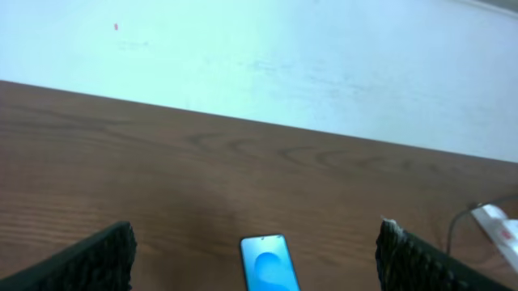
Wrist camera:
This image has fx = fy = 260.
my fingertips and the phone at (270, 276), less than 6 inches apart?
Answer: No
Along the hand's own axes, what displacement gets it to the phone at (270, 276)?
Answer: Right: 0.6 inches, down: 10.5 inches and forward: 7.4 inches
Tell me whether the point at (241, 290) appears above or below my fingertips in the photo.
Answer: Below
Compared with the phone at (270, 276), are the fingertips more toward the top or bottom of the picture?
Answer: Top
